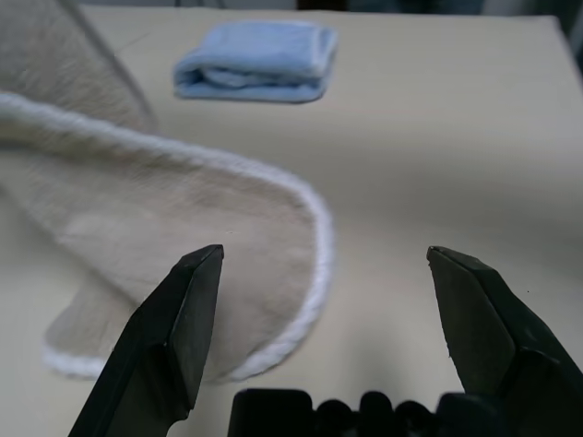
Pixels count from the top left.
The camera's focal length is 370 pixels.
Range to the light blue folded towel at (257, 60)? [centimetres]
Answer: about 36.6 cm
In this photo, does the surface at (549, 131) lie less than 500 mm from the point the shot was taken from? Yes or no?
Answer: yes
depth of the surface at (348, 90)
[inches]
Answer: about 15.7 in
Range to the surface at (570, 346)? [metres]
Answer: about 0.183 m
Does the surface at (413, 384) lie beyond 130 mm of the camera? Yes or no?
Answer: yes
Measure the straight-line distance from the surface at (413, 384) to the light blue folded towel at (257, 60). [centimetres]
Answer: about 32.1 cm
